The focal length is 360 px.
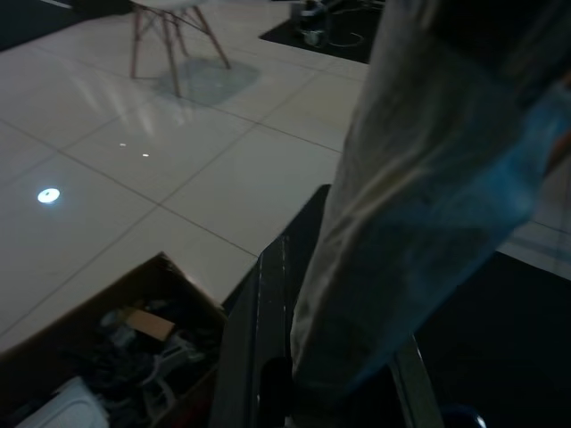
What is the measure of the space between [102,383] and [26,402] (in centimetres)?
21.1

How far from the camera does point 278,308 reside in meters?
0.073

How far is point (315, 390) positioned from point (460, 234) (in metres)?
0.039

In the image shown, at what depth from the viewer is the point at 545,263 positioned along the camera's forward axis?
3.046 feet

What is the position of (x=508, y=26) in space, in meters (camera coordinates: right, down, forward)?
(0.030, -0.026, 0.047)

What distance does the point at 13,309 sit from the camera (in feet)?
2.940

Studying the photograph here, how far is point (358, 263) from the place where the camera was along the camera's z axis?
0.213ft

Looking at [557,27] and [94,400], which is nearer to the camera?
[557,27]

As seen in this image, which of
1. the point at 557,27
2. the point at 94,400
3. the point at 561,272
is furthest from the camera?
the point at 561,272

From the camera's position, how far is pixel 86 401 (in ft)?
2.123

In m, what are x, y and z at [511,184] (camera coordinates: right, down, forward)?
(0.036, -0.005, 0.055)

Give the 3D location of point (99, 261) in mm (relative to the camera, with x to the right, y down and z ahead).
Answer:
(-508, 124, 981)

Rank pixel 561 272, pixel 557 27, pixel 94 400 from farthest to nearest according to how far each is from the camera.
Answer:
pixel 561 272
pixel 94 400
pixel 557 27

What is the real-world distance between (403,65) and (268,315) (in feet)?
0.168

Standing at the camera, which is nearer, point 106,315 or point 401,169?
point 401,169

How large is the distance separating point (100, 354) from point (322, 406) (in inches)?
30.49

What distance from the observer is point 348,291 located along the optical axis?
2.68 inches

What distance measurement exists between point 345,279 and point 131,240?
1.060m

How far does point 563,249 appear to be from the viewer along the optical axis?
95.5 centimetres

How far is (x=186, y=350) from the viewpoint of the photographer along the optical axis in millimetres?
715

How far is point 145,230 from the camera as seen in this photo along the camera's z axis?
1047 millimetres

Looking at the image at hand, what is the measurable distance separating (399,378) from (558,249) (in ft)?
3.776

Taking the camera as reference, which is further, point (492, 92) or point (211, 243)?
point (211, 243)
